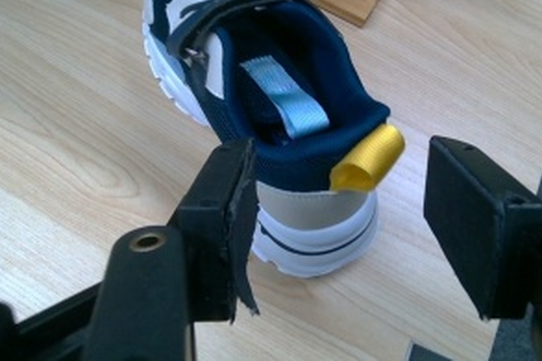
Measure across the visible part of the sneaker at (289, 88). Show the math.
True size ≈ 7.2 cm
Endpoints: (215, 131), (349, 55)
Size in pixels = √((349 - 215)² + (131 - 55)²) = 154 px
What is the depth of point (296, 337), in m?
0.214
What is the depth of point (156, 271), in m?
0.061
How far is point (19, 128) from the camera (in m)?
0.244
